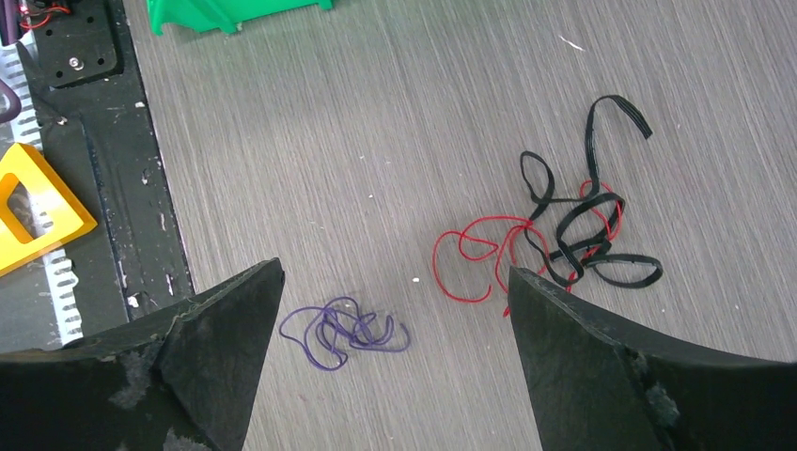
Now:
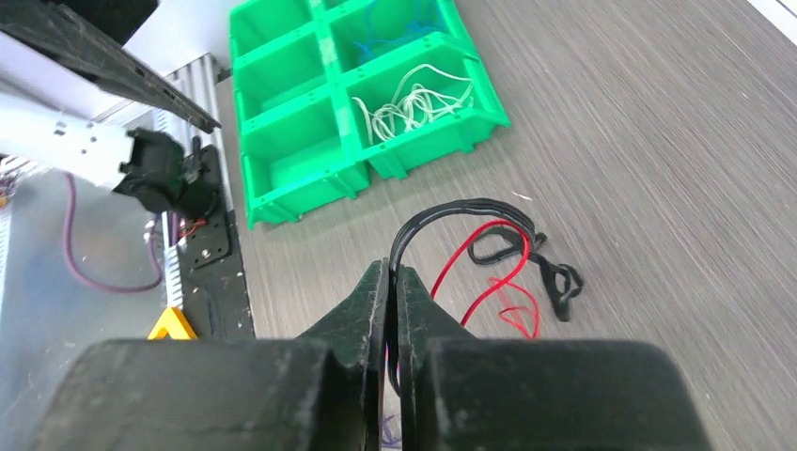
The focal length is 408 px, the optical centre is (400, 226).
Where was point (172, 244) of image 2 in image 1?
[9, 41]
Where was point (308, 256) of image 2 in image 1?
[253, 89]
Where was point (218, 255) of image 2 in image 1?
[99, 69]
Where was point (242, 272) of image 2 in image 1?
[143, 103]
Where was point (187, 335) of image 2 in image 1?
[55, 189]
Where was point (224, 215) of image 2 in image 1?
[103, 4]
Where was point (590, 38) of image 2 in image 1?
out of view
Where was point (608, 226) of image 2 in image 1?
[672, 101]
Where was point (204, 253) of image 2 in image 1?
[72, 63]
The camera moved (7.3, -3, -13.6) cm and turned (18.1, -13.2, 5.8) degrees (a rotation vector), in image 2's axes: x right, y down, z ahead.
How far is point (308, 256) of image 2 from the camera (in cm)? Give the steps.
In image 1: (253, 89)
Lens distortion: small
With the camera's turn undone = (253, 89) rotated by (-18.1, 13.2, -5.8) degrees = (352, 236)
Shift in x = 352 - 308 = 44 px
Pixels from centre = 352 - 400 = -48 px
Depth = (focal length * move right - pixels from centre * move ahead) / shift = (408 * 7.3 - (-48) * (-13.6)) / 44 = (2978.4 - 652.8) / 44 = 2325.6 / 44 = 52.9 cm
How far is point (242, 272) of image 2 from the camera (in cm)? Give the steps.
In image 1: (143, 103)
Lens distortion: small
With the camera's turn undone = (143, 103) rotated by (-18.1, 13.2, -5.8) degrees = (262, 260)
Shift in x = 262 - 242 = 20 px
Pixels from centre = 262 - 400 = -138 px
Depth = (focal length * move right - pixels from centre * move ahead) / shift = (408 * 7.3 - (-138) * (-13.6)) / 20 = (2978.4 - 1876.8) / 20 = 1101.6 / 20 = 55.1 cm
